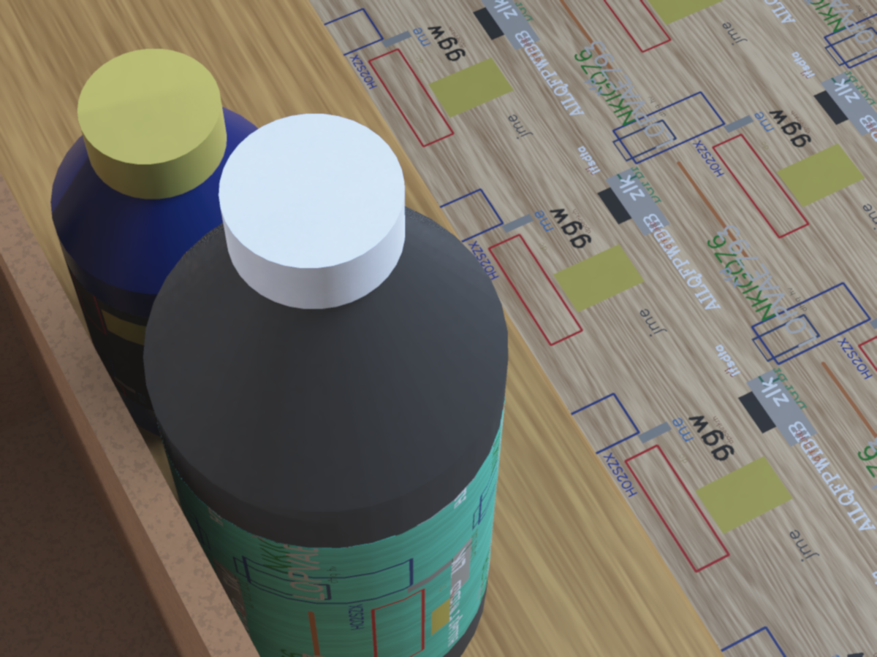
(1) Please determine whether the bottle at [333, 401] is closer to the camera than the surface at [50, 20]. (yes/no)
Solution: Yes
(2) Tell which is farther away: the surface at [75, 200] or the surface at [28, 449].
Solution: surface at [28, 449]
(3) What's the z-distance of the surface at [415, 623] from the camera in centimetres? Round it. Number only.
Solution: 38
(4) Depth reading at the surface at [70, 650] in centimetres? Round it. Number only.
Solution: 42
